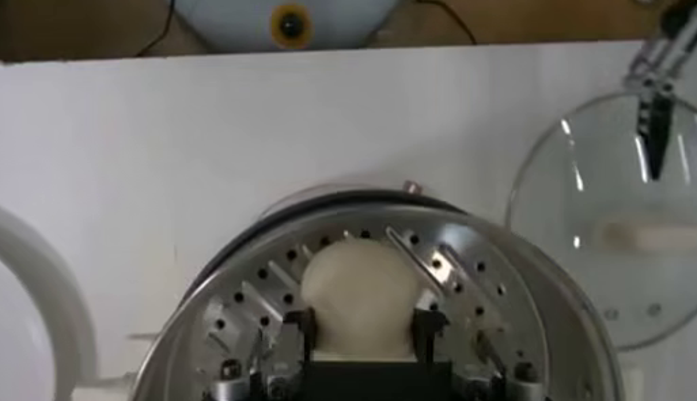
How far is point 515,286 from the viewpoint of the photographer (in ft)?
1.074

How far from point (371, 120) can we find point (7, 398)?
0.433 metres

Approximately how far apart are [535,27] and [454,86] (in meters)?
0.896

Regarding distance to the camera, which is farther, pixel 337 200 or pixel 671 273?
pixel 671 273

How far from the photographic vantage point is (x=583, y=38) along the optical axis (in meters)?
1.215

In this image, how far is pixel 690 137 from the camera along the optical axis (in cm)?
49.8

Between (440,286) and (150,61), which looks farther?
(150,61)

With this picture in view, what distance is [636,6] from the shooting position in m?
1.226

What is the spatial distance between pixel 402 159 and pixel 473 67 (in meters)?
0.122

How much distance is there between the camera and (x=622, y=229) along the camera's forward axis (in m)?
0.448

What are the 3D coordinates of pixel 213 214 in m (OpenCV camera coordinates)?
(-0.130, 0.013, 0.427)

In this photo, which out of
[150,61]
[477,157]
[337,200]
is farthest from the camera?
[477,157]

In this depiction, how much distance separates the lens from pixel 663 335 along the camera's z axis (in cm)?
51.5

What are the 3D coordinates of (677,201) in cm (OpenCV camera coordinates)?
(37.0, 0.2, 50.2)

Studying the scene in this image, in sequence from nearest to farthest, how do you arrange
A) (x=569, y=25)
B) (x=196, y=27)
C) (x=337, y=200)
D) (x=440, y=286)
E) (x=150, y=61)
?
(x=337, y=200), (x=440, y=286), (x=150, y=61), (x=196, y=27), (x=569, y=25)

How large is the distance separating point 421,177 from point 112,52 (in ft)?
2.941

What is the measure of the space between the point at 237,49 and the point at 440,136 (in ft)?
1.998

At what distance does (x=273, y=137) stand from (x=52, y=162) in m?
0.203

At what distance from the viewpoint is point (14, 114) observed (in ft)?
1.291

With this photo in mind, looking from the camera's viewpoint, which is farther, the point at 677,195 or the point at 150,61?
the point at 677,195

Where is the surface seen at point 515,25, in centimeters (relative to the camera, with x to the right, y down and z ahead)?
(44.1, -46.1, 119.0)

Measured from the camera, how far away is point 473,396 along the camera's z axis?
146mm

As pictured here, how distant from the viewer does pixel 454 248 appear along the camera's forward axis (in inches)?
12.46
